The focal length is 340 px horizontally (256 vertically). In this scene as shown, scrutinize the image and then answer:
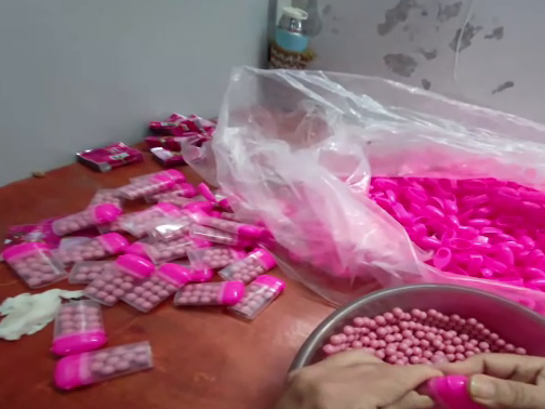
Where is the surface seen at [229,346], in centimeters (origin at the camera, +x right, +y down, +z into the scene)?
(-4.6, 19.7, 34.7)

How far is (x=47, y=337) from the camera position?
14.39 inches

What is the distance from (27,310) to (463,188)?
55.7 centimetres

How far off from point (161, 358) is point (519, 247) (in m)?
0.45

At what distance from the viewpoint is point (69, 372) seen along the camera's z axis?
314mm

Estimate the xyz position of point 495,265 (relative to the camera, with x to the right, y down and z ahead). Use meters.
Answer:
(0.273, 0.094, 0.355)

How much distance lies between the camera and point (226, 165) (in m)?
0.46

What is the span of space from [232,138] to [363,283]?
31.2 cm

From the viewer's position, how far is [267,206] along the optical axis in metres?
0.47

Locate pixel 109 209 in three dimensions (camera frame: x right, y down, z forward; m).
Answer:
(-0.192, 0.014, 0.490)

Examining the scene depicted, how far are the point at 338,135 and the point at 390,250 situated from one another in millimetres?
256

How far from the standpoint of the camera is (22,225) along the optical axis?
499 millimetres

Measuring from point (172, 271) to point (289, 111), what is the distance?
0.36 m

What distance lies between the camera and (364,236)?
38.0 cm

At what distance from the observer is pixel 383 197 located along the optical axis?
0.47 metres

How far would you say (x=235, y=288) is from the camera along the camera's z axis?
1.273 ft

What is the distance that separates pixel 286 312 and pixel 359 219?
17.3cm

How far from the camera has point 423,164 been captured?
0.52 metres
